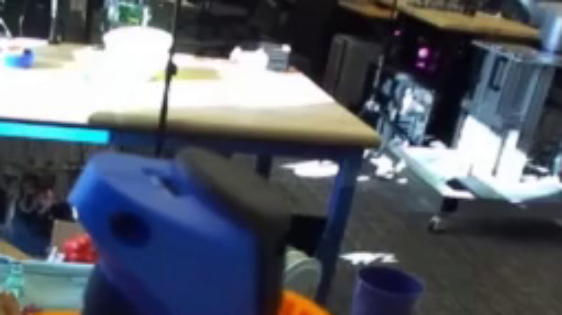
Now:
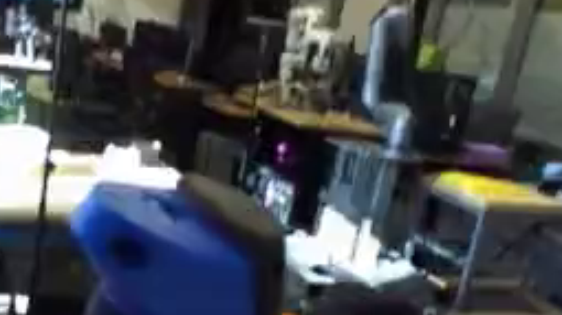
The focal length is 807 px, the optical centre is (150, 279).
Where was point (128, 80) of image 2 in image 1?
out of view
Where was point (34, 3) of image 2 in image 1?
out of view
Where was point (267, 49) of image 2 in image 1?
out of view
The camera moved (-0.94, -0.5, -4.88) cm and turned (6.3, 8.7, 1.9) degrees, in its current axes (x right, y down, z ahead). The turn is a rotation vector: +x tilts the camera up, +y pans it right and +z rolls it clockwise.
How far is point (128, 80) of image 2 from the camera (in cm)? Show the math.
Match in image 1: out of view, so can't triangulate
Estimated depth: about 538.9 cm
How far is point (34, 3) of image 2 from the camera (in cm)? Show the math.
Match in image 1: out of view, so can't triangulate
Estimated depth: about 462.2 cm
